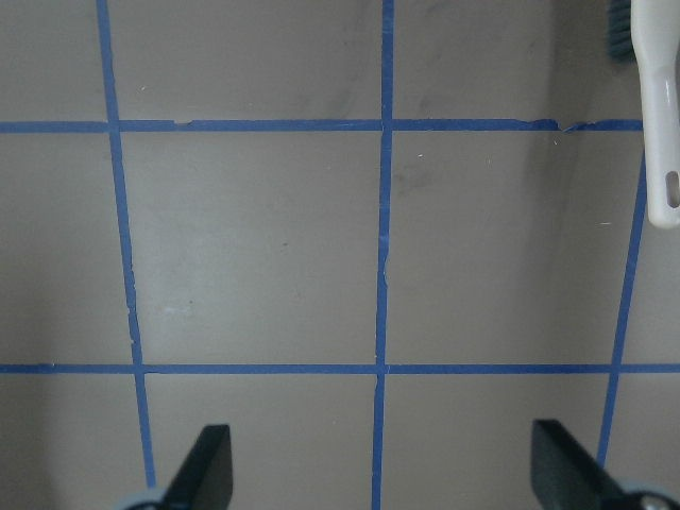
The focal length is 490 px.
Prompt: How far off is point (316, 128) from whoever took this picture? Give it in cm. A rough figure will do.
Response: 44 cm

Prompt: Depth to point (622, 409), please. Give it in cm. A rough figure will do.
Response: 51 cm

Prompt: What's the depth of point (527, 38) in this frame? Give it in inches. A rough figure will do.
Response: 17 in

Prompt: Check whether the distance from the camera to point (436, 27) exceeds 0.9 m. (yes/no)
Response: no

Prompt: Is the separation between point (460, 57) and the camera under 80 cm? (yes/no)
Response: yes

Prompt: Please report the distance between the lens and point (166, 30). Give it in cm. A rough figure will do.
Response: 42 cm

